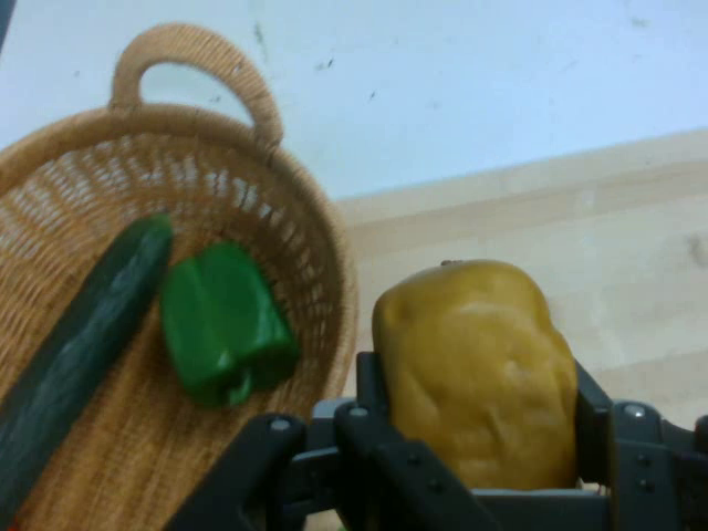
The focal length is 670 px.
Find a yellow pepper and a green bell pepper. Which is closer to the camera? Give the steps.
Yellow pepper: pixel (478, 371), depth ≈ 14.7 cm
Green bell pepper: pixel (224, 323), depth ≈ 34.9 cm
Compare the depths: 14.7 < 34.9
Closer to the camera: yellow pepper
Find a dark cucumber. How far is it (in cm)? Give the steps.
Pixel: (77, 354)
Edges: (40, 345), (100, 384)
Span in pixels = √((100 - 40)² + (384 - 345)²) = 72 px
Physical span ≈ 3.8 cm
Distance = focal length · physical span / span in pixels = 670 · 3.8 / 72 = 35.4 cm
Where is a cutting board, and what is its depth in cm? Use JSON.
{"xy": [620, 254], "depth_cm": 41.9}
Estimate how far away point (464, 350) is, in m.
0.150
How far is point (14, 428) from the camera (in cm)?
34.0
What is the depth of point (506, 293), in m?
0.160
